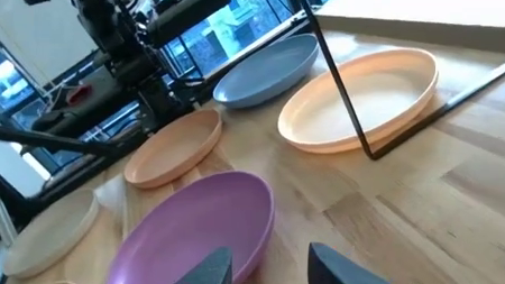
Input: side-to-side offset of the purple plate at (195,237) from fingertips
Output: Left: 0.055 m
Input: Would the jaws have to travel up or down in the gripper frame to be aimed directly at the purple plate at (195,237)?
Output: Down
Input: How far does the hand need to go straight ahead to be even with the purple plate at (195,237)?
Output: Roughly 0.265 m
